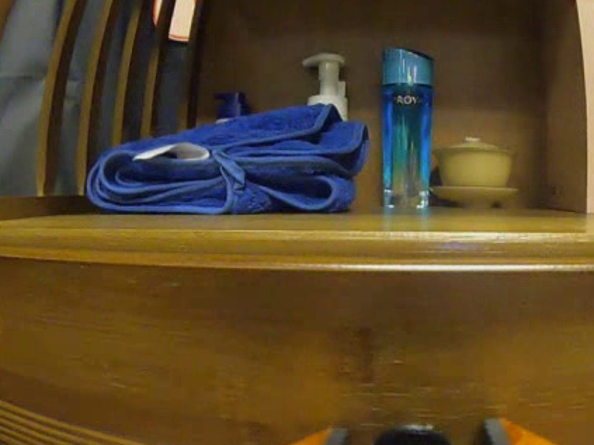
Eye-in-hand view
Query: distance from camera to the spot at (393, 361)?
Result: 0.144 meters
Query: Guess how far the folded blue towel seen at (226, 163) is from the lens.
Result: 0.278 meters
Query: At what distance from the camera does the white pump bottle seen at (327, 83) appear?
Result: 0.491 meters
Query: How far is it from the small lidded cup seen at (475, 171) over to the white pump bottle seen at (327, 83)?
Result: 0.200 meters
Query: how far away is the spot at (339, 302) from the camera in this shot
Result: 0.149 meters
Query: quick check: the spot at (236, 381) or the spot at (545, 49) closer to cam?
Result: the spot at (236, 381)
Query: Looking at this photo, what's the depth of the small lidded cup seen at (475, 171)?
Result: 0.412 meters
